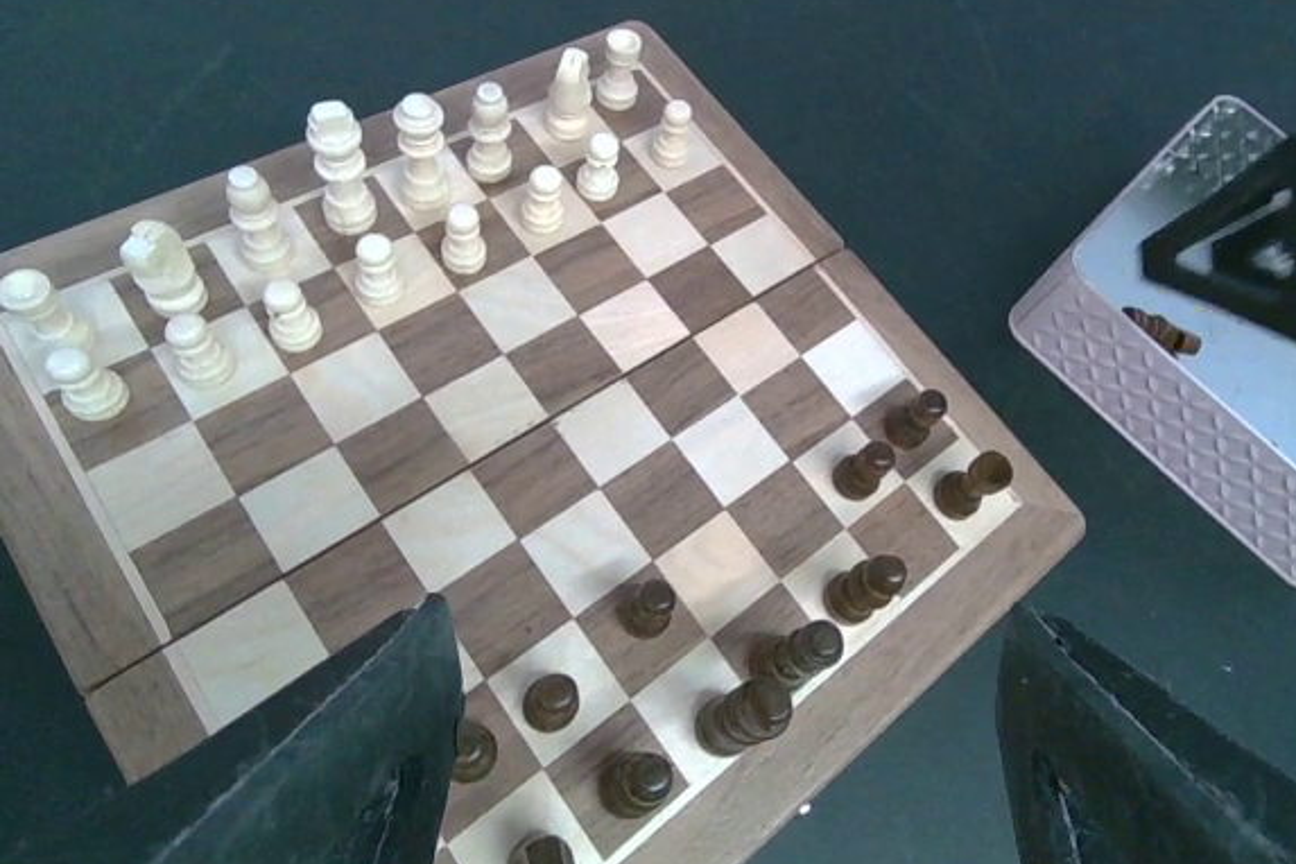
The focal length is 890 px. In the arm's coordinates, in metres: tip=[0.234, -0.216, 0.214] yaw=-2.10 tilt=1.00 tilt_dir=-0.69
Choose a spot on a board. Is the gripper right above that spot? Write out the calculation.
Board: at (575, 421)
Where the gripper would land: (576, 793)
Offset right in the picture ≈ -0.011 m
Offset up in the picture ≈ 0.113 m
Picture right, in the arm's axes = (cos(yaw), sin(yaw)) = (cos(-2.10), sin(-2.10)) = (-0.505, -0.863)
Picture up, in the arm's axes = (-sin(yaw), cos(yaw)) = (0.863, -0.505)
Move = offset right × picture right + offset up × picture up = -0.011 × (-0.505, -0.863) + 0.113 × (0.863, -0.505) = (0.103, -0.048) m
New position = tip + move = (0.234, -0.216) + (0.103, -0.048) = (0.337, -0.264) m
Distance to move = √(0.103² + (-0.048)²) = 0.114 m
Lined up (within 0.02 m)? 0.114 ≥ 0.02, so no
